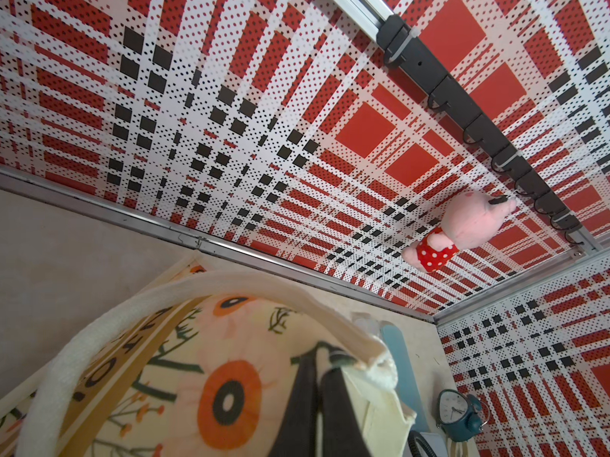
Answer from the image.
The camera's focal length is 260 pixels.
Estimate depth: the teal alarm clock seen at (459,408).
608 millimeters
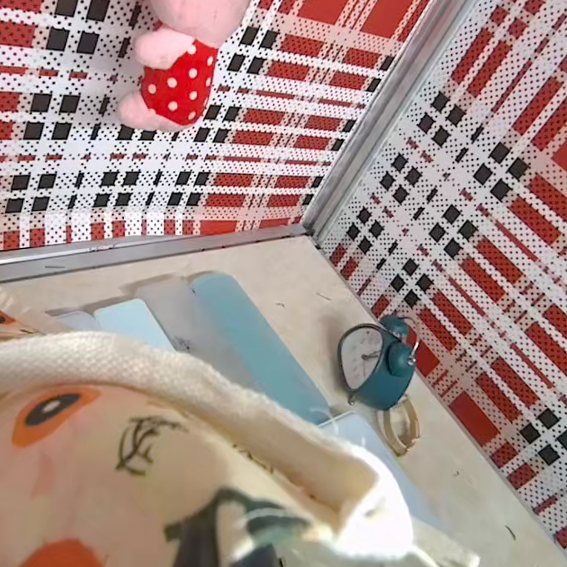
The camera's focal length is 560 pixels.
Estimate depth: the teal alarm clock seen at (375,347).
671 millimeters
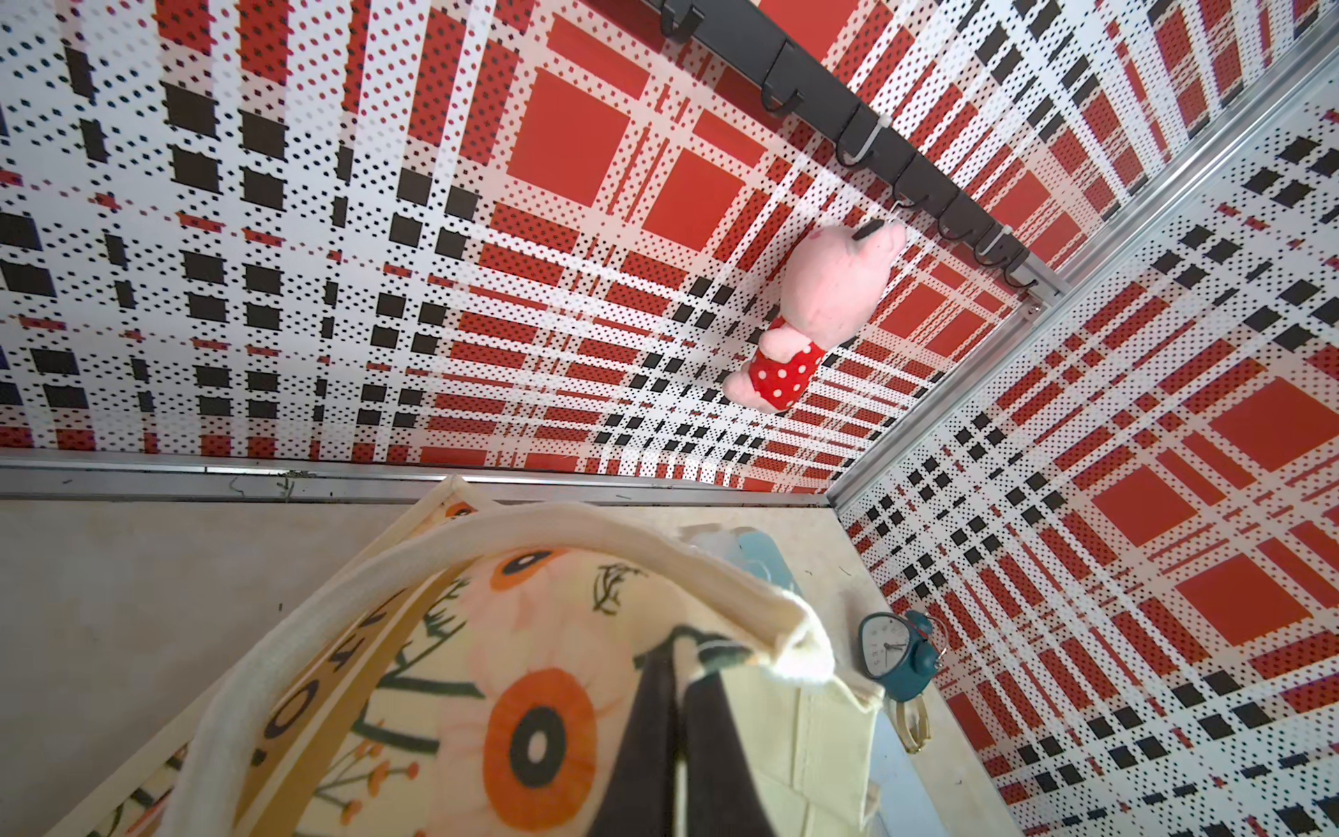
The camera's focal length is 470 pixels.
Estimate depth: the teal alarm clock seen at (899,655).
584 millimeters
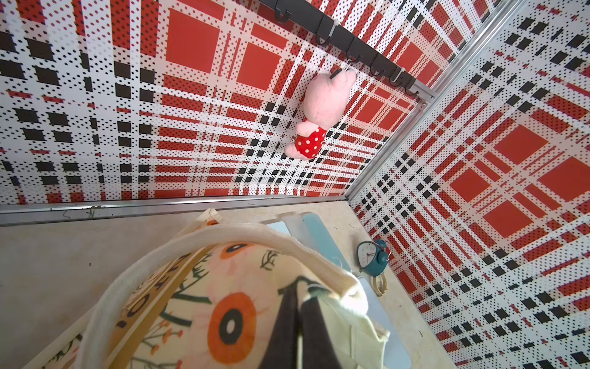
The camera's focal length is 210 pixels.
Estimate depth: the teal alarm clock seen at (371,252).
626 millimeters
